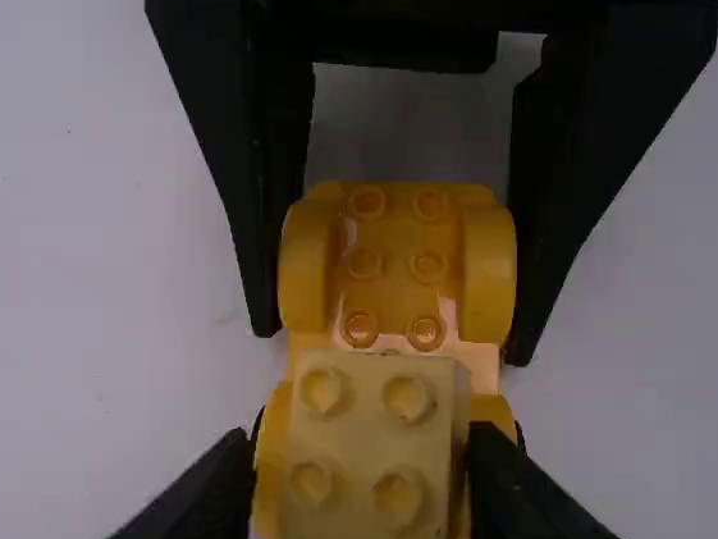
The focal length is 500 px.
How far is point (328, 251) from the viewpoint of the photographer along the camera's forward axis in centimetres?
11.2

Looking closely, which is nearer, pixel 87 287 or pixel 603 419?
pixel 603 419

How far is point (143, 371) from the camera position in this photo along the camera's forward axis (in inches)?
5.73

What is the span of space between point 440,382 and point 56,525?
0.119 metres

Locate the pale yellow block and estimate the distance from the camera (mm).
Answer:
[366, 465], 82 mm

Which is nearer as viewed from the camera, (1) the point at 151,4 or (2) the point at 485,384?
(1) the point at 151,4

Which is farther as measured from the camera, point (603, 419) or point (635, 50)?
point (603, 419)

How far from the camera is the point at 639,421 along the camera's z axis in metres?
0.133

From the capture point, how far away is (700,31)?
0.082m

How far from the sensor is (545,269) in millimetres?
108

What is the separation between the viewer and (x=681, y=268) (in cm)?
14.4

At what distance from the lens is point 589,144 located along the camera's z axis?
9.4 cm

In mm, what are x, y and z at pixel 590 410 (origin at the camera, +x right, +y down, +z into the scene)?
(63, 38, 135)

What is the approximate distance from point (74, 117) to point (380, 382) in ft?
0.497

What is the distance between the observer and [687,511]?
126mm

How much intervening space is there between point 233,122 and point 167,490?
0.221 ft

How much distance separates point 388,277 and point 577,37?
6.3 centimetres

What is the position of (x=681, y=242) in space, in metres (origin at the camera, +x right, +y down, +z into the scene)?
(0.095, -0.008, 0.146)
